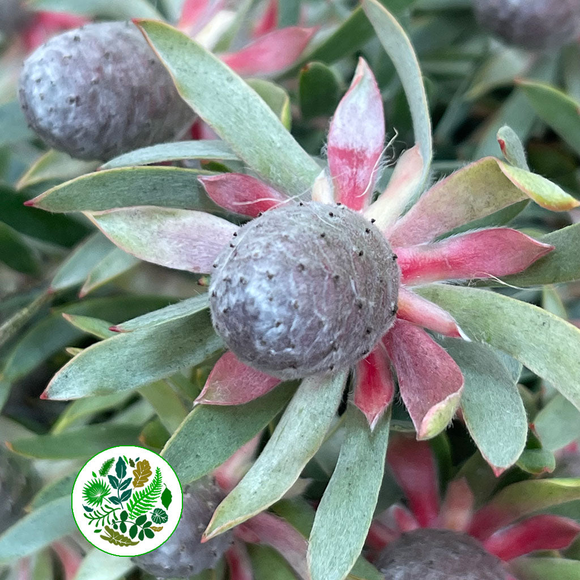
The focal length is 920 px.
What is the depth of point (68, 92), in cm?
12.5
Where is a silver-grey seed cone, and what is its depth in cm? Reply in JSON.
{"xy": [305, 290], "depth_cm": 9.5}
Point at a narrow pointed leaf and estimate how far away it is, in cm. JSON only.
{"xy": [127, 191], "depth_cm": 11.4}
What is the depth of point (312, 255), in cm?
9.7
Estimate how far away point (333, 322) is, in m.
0.097
